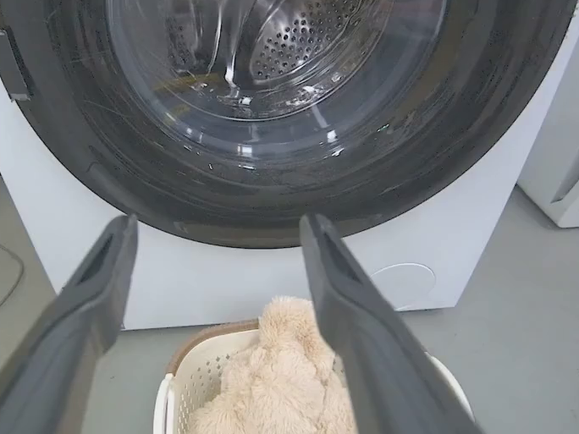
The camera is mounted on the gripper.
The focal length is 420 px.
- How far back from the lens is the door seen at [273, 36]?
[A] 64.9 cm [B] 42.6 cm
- B
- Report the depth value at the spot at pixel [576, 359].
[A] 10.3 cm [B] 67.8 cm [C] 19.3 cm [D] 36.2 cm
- B
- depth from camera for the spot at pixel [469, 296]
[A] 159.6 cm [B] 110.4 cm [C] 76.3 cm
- C
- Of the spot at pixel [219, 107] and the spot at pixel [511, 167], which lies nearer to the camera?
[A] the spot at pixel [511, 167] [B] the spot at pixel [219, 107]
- B
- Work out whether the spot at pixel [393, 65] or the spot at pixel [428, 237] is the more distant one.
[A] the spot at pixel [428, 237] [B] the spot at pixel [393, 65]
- A
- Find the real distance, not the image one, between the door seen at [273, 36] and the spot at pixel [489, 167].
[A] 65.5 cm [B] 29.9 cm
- B
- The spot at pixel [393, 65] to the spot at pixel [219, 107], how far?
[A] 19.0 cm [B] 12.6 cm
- A
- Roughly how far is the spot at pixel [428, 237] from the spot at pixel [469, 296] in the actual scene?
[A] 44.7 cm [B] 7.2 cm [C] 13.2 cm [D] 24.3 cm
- D
